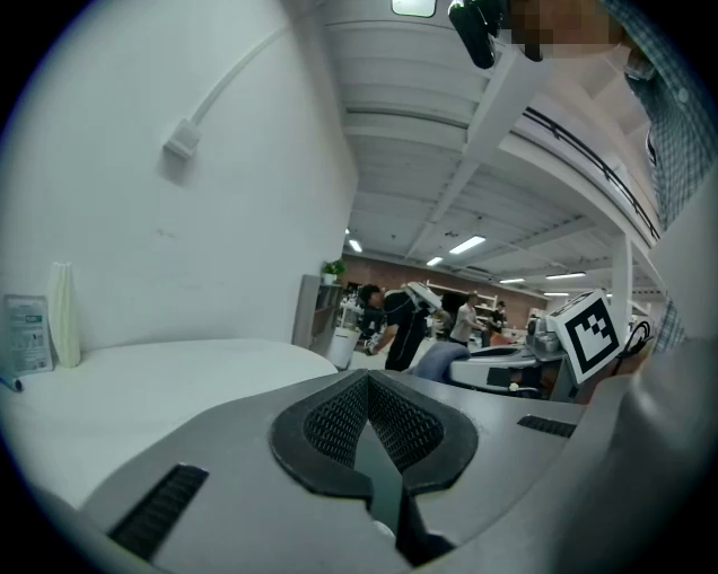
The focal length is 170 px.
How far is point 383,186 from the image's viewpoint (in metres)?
2.476

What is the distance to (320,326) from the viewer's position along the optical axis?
172.7 centimetres

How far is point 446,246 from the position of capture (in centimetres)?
402.4

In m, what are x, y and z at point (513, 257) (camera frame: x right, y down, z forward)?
(3.792, -0.731, 3.299)

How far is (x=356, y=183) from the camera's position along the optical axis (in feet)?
7.296

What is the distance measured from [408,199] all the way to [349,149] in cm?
139.8

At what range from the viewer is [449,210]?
257.0cm

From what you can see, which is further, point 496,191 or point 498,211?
point 498,211

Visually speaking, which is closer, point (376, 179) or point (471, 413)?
point (471, 413)

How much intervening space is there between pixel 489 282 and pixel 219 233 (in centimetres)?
573.0

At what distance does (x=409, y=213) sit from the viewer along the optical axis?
3.147m

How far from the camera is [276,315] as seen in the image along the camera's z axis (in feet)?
3.376

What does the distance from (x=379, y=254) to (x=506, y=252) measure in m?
3.210

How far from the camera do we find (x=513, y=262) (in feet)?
11.536

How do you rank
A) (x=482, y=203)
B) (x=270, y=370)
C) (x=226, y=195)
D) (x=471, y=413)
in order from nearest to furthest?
(x=471, y=413) → (x=270, y=370) → (x=226, y=195) → (x=482, y=203)

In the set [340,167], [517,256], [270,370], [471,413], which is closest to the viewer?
[471,413]

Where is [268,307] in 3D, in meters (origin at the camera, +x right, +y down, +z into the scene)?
(-0.534, 0.119, 0.933)

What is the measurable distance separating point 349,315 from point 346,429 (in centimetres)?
426.5

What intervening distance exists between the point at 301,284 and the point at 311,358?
81.4 cm

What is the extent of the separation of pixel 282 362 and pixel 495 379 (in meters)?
0.554

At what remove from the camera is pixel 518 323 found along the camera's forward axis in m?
3.970

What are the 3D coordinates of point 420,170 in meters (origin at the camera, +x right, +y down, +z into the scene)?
(0.798, -1.530, 1.904)

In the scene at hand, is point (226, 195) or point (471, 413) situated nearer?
point (471, 413)
